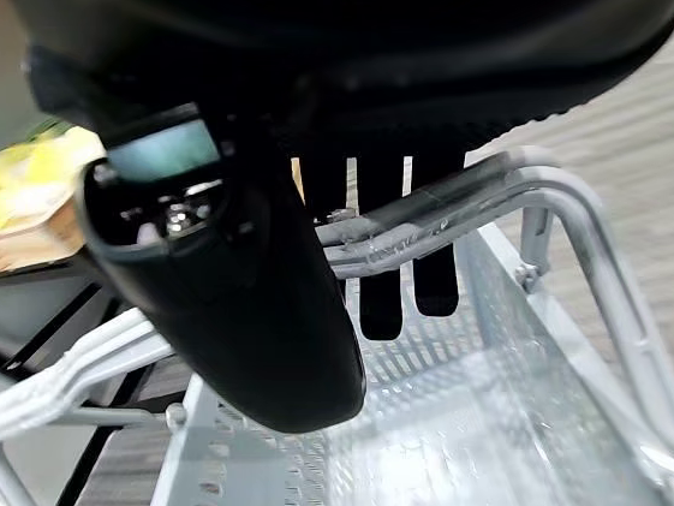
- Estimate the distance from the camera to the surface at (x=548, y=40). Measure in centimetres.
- Roughly 4.9 cm
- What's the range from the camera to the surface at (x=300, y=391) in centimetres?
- Roughly 6.7 cm
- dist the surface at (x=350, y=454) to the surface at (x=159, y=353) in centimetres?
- Roughly 27.3 cm
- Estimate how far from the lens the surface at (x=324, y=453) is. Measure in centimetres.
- Roughly 32.8 cm
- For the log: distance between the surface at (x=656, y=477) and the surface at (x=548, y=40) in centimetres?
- Roughly 14.0 cm
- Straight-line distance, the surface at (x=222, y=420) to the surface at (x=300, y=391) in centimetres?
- Roughly 20.9 cm
